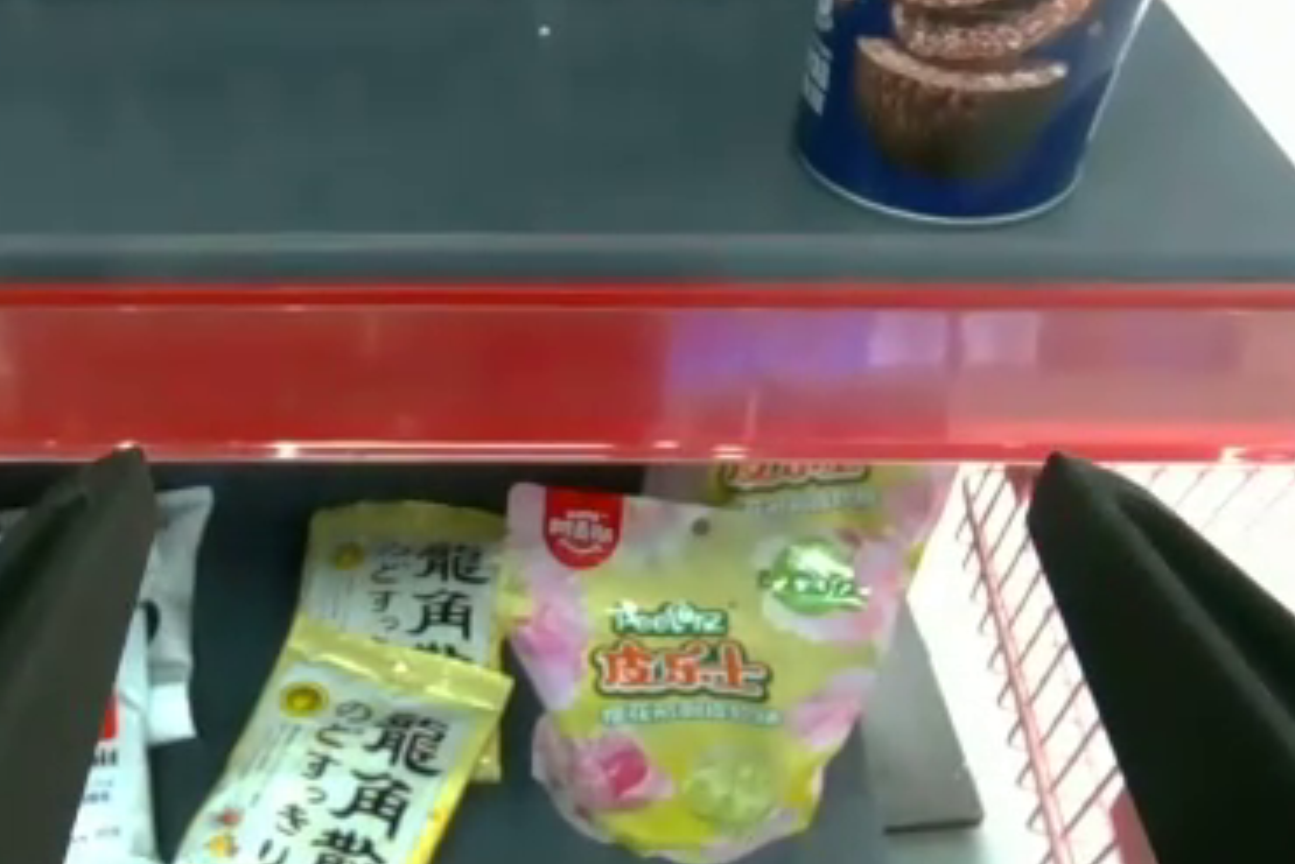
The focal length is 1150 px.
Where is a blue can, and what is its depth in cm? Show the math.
Location: (978, 40)
Edge pixels: (816, 14), (1118, 73)
Apparent size = √((1118 − 816)² + (73 − 14)²) = 308 px
Actual size ≈ 6.0 cm
Distance = focal length × actual size / apparent size = 1150 × 6.0 / 308 = 22.4 cm
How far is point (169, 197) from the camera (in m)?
0.26
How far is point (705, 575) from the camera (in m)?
0.50
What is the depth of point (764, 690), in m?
0.52
